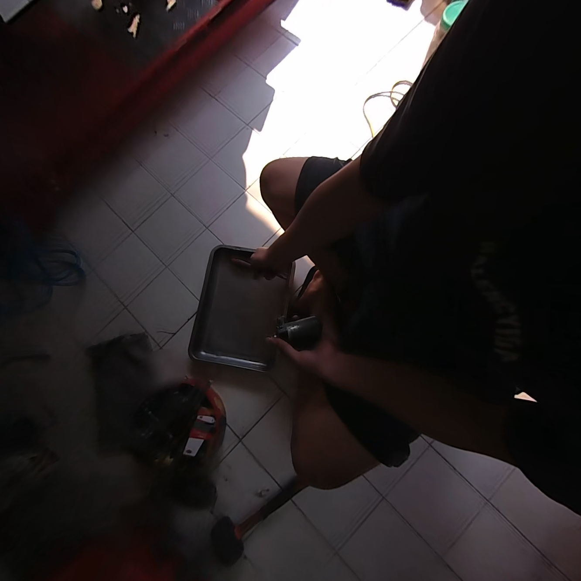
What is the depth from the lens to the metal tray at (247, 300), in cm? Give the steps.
Edge pixels: (253, 250), (226, 366)
True size across the line of sight ≈ 39.5 cm
Size in pixels = √((253 − 226)² + (366 − 250)²) = 119 px
Focal length ≈ 250 px
Depth = focal length × true size / size in pixels = 250 × 39.5 / 119 = 83.0 cm
